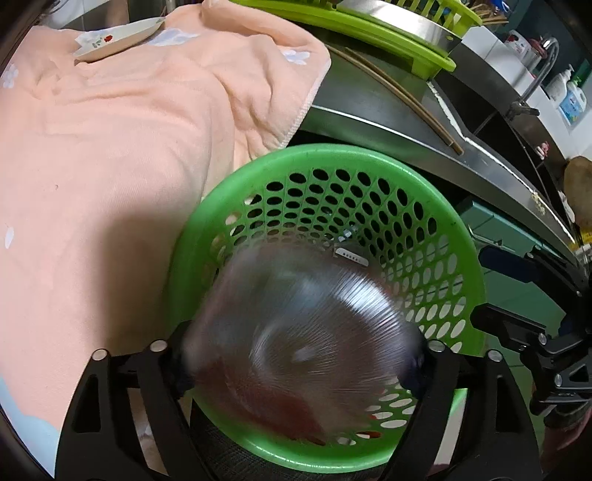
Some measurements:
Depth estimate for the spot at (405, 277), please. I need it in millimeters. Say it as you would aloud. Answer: Two hundred sixty-seven millimetres
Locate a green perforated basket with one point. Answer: (259, 178)
